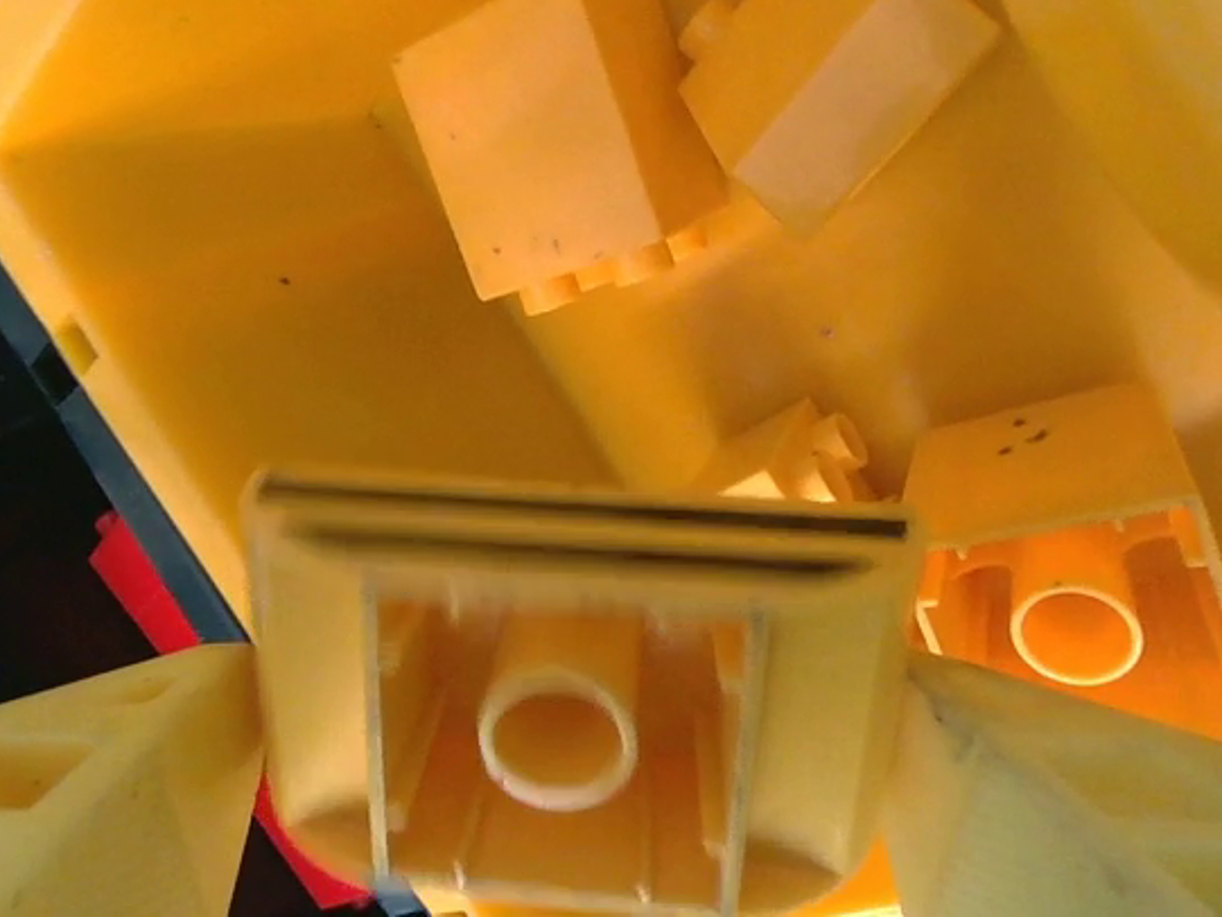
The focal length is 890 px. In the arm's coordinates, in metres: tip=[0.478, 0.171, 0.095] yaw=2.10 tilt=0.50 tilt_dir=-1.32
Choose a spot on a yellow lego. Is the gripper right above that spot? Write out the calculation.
Yellow lego: at (570, 626)
Spot straight below the gripper: (566, 692)
Offset right in the picture: about 0.008 m
Offset up in the picture: about 0.019 m
Picture right, in the arm's axes = (cos(yaw), sin(yaw)) = (cos(2.10), sin(2.10)) = (-0.505, 0.863)
Picture up, in the arm's axes = (-sin(yaw), cos(yaw)) = (-0.863, -0.505)
Move = offset right * picture right + offset up * picture up = 0.008 * (-0.505, 0.863) + 0.019 * (-0.863, -0.505) = (-0.020, -0.003) m
Target = tip + move = (0.478, 0.171) + (-0.020, -0.003) = (0.458, 0.168) m
Distance to move = sqrt((-0.020)^2 + (-0.003)^2) = 0.02022 m
Lined up (within 0.02 m)? 0.02022 >= 0.02, so no
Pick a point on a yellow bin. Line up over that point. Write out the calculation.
Yellow bin: at (107, 105)
Spot straight below the gripper: (566, 692)
Offset right in the picture: about -0.071 m
Offset up in the picture: about 0.058 m
Picture right, in the arm's axes = (cos(yaw), sin(yaw)) = (cos(2.10), sin(2.10)) = (-0.505, 0.863)
Picture up, in the arm's axes = (-sin(yaw), cos(yaw)) = (-0.863, -0.505)
Move = offset right * picture right + offset up * picture up = -0.071 * (-0.505, 0.863) + 0.058 * (-0.863, -0.505) = (-0.014, -0.091) m
Target = tip + move = (0.478, 0.171) + (-0.014, -0.091) = (0.464, 0.080) m
Distance to move = sqrt((-0.014)^2 + (-0.091)^2) = 0.092 m
Lined up before the move (within 0.02 m)? 0.092 >= 0.02, so no
